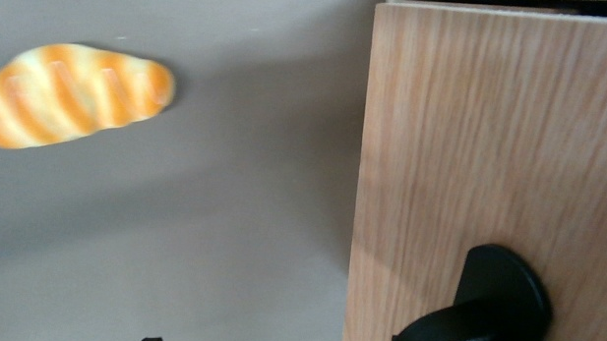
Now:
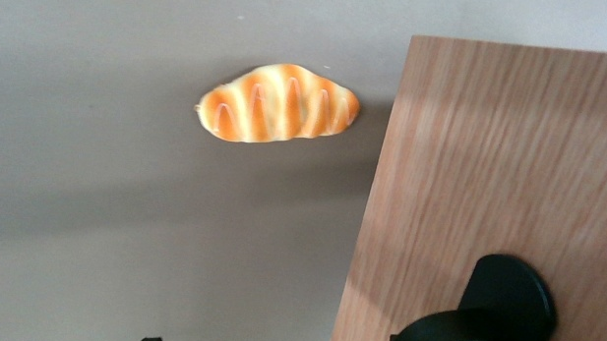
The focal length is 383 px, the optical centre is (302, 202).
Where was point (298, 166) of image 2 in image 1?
[131, 159]
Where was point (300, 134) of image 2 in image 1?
[100, 125]
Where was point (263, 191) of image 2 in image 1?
[98, 193]
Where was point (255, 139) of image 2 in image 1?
[42, 141]
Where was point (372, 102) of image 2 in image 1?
[197, 69]
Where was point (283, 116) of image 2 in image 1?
[60, 109]
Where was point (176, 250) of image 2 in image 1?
[20, 272]
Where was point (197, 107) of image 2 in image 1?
out of view
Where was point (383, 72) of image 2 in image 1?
[198, 30]
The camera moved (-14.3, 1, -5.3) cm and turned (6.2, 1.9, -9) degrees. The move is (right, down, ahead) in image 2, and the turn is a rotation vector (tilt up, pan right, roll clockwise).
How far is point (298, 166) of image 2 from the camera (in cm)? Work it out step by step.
In image 1: (131, 159)
Lens distortion: small
Corrected for the turn = (131, 159) rotated by (-6.2, -1.9, 9) degrees = (123, 173)
Disparity in x = 123 − 298 = -175 px
Pixels from centre = 123 − 302 = -179 px
Depth = (focal length × move right − pixels from centre × move ahead) ÷ disparity = (383 × (-14.3) − (-179) × (-5.3)) ÷ (-175) = (-5476.9 − 948.7) ÷ (-175) = -6425.6 ÷ (-175) = 36.7 cm
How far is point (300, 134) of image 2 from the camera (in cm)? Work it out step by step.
In image 1: (100, 125)
Lens distortion: small
Corrected for the turn = (100, 125) rotated by (-6.2, -1.9, 9) degrees = (99, 135)
Disparity in x = 99 − 300 = -201 px
Pixels from centre = 99 − 302 = -203 px
Depth = (focal length × move right − pixels from centre × move ahead) ÷ disparity = (383 × (-14.3) − (-203) × (-5.3)) ÷ (-201) = (-5476.9 − 1075.9) ÷ (-201) = -6552.8 ÷ (-201) = 32.6 cm
